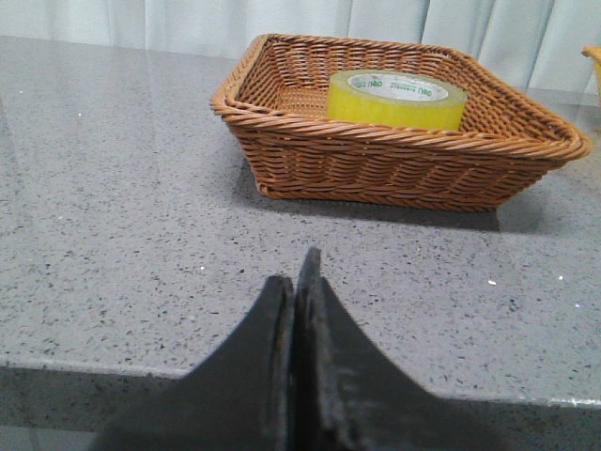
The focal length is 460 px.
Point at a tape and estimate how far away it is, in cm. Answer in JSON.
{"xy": [420, 105], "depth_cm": 33.2}
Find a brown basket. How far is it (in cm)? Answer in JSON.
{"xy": [305, 155], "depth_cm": 28.6}
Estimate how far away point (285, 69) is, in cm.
56.3
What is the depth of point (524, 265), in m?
0.277
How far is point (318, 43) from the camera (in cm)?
56.1
